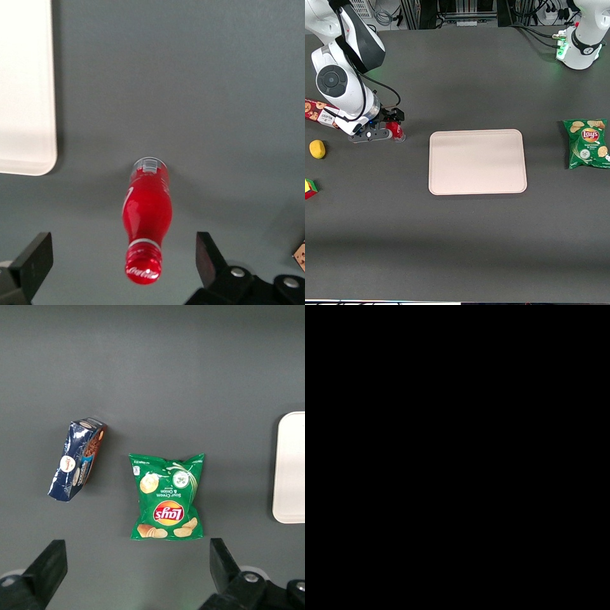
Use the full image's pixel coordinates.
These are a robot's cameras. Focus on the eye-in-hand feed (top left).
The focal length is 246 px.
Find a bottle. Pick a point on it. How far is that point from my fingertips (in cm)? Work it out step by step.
Where the fingertips would meet: pixel (121, 237), depth ≈ 15.5 cm
Bottle: pixel (147, 222), depth ≈ 22.3 cm
Ahead = object depth − fingertip depth = 22.3 − 15.5 = 6.8 cm
Right of the fingertips ≈ 1.9 cm
Down from the fingertips ≈ 1.0 cm
Distance = √(ahead² + right² + down²) = √(6.8² + 1.9² + 1.0²) = 7.1 cm
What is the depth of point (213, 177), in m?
0.355
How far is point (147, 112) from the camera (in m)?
0.331
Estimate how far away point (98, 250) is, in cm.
40.5
